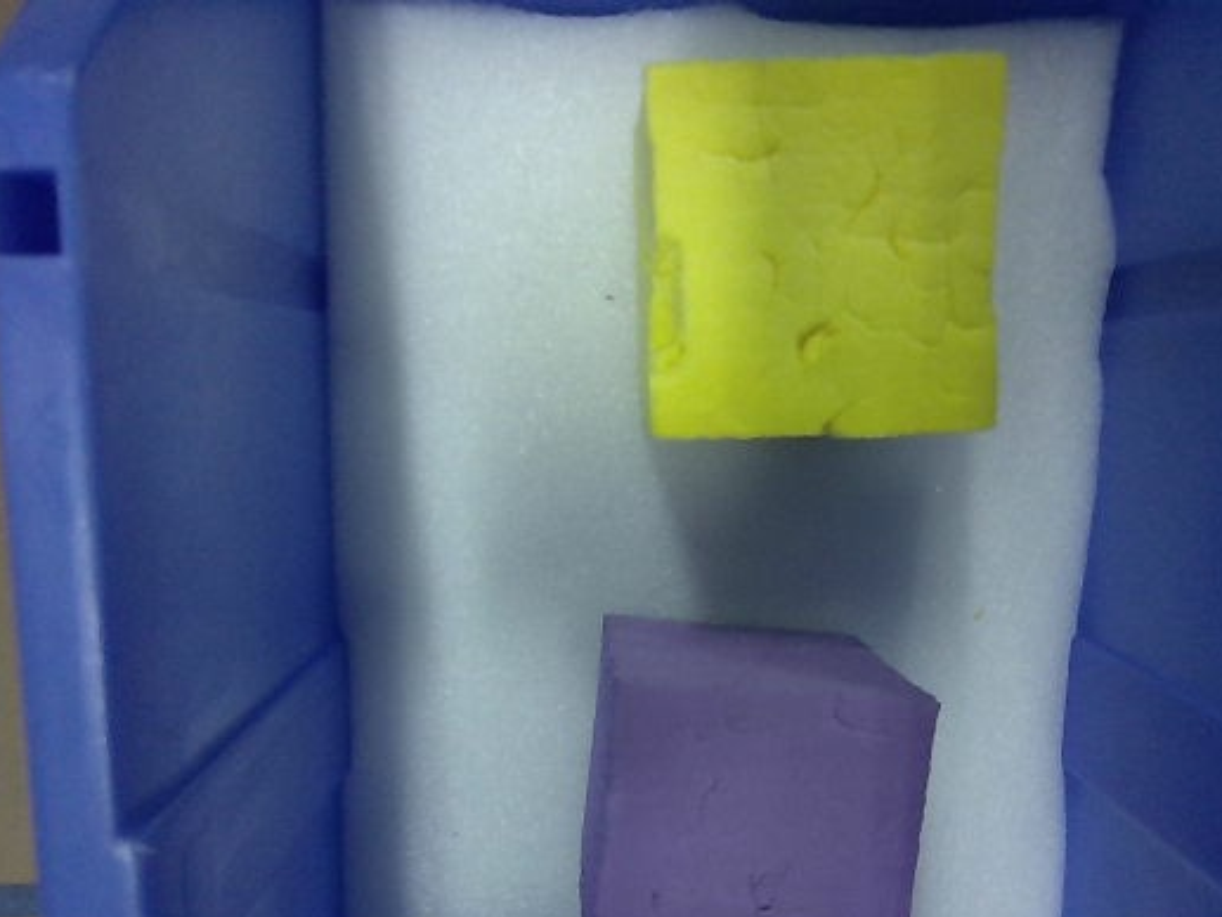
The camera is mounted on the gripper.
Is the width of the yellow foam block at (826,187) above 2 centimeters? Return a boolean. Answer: true
